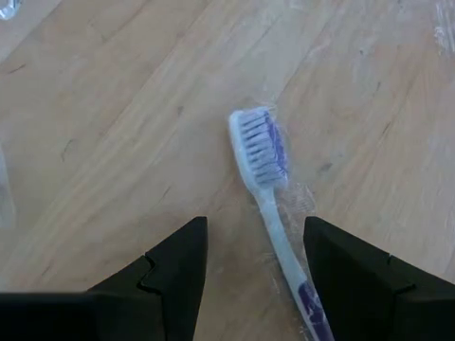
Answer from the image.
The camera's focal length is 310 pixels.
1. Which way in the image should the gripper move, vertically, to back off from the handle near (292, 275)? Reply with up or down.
Up.
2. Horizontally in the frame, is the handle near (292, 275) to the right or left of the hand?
Right.
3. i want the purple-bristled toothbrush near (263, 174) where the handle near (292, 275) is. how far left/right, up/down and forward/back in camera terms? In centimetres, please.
Right: 1.0 cm, down: 3.7 cm, back: 0.1 cm.
